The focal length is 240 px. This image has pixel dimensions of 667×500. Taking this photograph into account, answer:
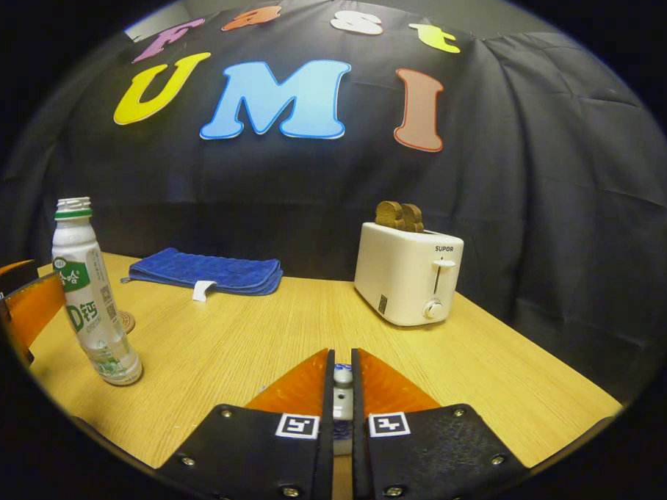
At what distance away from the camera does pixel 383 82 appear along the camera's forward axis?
0.473 m

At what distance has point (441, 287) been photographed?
32.5 cm

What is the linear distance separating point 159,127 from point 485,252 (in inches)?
37.98

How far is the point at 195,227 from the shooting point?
20.51 inches

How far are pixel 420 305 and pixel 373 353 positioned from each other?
113 mm

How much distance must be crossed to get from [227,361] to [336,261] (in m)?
0.394

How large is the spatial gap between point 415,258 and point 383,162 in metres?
0.333

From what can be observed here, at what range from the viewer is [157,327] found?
24.9cm

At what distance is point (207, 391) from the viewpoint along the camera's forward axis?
0.524 ft

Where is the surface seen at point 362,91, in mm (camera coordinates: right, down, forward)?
(75, -472, 475)

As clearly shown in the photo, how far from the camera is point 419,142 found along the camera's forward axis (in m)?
0.524

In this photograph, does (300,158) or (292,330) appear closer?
(292,330)

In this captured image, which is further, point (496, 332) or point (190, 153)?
point (190, 153)

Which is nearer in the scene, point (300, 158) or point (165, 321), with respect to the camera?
point (165, 321)

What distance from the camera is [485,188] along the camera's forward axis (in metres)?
0.525

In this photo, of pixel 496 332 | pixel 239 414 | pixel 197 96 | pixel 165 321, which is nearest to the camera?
pixel 239 414

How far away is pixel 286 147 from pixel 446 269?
0.442 meters

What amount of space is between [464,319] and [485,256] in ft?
0.868

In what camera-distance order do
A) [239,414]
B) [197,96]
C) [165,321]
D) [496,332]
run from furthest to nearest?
[197,96] > [496,332] > [165,321] > [239,414]

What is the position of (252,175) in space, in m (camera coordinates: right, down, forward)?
(-0.188, -0.197, 0.494)

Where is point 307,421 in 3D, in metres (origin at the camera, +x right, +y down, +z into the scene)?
(-0.010, 0.070, 0.062)

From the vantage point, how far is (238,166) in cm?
48.3

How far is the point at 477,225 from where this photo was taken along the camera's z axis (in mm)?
545
